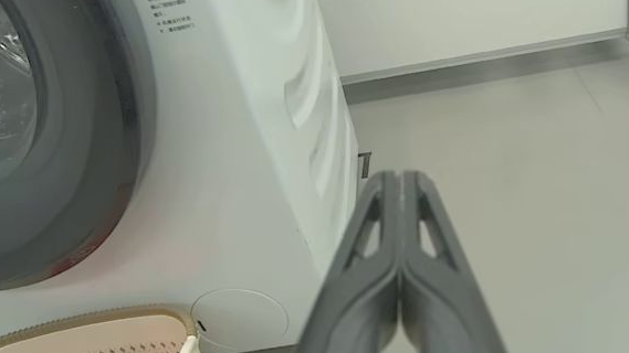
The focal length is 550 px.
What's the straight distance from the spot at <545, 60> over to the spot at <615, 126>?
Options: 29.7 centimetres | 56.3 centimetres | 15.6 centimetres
29.7 centimetres
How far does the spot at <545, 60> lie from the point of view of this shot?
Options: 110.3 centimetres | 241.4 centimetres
110.3 centimetres
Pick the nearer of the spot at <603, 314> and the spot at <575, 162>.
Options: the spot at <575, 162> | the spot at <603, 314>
the spot at <603, 314>
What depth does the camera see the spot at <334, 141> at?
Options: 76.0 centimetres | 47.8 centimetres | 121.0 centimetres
76.0 centimetres
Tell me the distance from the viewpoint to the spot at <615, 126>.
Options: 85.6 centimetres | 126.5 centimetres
85.6 centimetres
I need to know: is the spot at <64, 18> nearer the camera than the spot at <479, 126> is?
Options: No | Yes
Yes
